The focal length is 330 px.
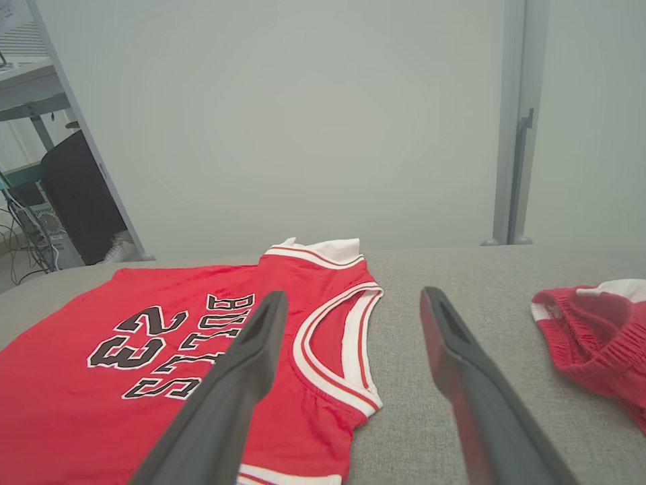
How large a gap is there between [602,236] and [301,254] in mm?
612

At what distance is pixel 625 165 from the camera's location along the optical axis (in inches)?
21.61

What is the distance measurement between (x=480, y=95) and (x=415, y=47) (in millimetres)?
144

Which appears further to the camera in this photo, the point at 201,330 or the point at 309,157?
the point at 309,157

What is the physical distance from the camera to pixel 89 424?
0.924 ft

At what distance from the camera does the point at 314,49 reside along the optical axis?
599 millimetres

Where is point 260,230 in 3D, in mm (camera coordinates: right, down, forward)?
(-151, -28, 819)

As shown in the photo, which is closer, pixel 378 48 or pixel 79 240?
pixel 378 48

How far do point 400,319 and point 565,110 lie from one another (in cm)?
51.9

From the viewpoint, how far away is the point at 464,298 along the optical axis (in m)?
0.328

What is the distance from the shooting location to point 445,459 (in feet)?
0.650

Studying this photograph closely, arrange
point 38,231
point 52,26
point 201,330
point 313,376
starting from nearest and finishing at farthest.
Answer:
point 313,376
point 201,330
point 52,26
point 38,231

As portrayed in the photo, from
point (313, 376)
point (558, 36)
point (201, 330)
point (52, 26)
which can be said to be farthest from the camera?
point (52, 26)

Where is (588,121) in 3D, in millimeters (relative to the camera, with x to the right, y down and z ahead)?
(466, -213, 539)

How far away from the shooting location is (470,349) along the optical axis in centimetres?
7.8

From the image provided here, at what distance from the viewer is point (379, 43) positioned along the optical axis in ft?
1.871

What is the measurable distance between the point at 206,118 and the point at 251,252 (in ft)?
1.066

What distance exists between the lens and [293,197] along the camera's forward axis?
2.486ft

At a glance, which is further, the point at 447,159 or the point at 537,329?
the point at 447,159

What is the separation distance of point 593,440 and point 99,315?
0.494 metres

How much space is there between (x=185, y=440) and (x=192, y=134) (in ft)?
2.532

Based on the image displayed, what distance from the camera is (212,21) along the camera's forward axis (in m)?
0.613

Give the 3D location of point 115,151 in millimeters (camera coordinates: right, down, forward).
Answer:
(-485, -212, 799)
